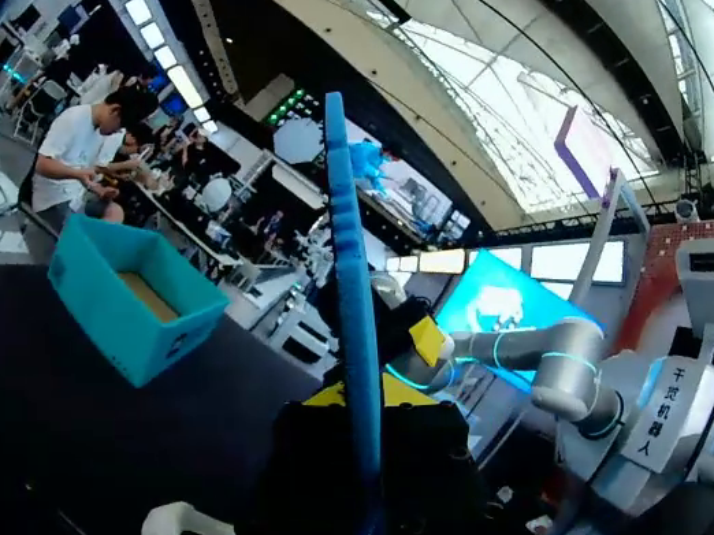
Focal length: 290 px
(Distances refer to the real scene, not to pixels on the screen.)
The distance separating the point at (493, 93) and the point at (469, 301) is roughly 4.05 m.
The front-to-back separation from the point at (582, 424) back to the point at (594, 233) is 1.33 m.
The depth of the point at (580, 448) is 0.43 m.
